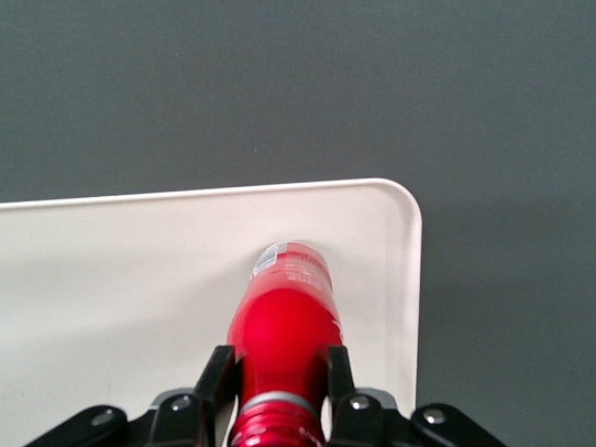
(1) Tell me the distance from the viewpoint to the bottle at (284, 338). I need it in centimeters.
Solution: 14.2 centimeters
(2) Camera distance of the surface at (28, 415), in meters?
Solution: 0.303 meters
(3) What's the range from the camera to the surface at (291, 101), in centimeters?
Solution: 26.6 centimeters
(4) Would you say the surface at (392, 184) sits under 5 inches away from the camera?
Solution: No
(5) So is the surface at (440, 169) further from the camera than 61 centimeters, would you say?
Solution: No
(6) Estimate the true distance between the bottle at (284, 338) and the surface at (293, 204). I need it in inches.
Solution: 5.7 inches
